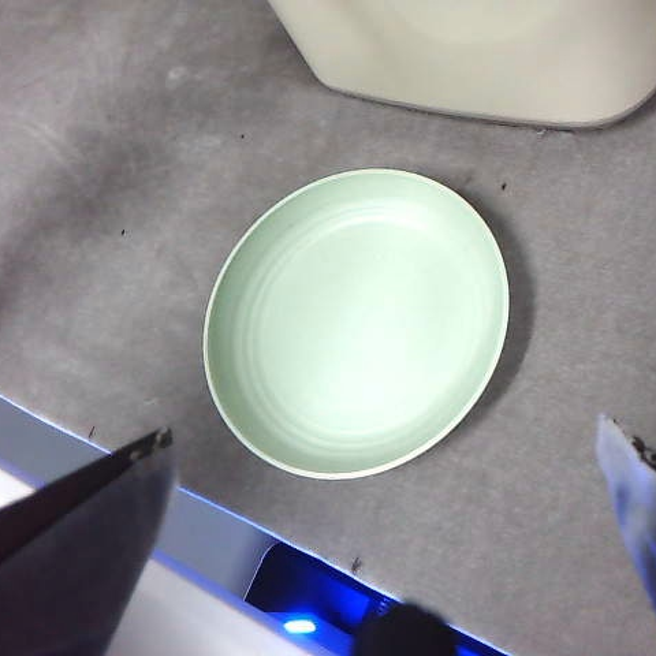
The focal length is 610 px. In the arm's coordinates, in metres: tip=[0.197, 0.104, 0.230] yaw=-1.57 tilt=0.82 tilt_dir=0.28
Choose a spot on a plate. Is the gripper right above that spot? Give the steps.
Plate: pixel (357, 321)
Where the gripper would land: (509, 532)
Error right in the image ≈ -0.085 m
Error up in the image ≈ 0.126 m
Image right, in the arm's axes = (cos(yaw), sin(yaw)) = (cos(-1.57), sin(-1.57)) = (0.001, -1.000)
Image up, in the arm's axes = (-sin(yaw), cos(yaw)) = (1.000, 0.001)
Move = error right × image right + error up × image up = -0.085 × (0.001, -1.000) + 0.126 × (1.000, 0.001) = (0.126, 0.085) m
New position = tip + move = (0.197, 0.104) + (0.126, 0.085) = (0.323, 0.189) m
Distance to move = √(0.126² + 0.085²) = 0.152 m
Lined up (within 0.02 m)? 0.152 ≥ 0.02, so no
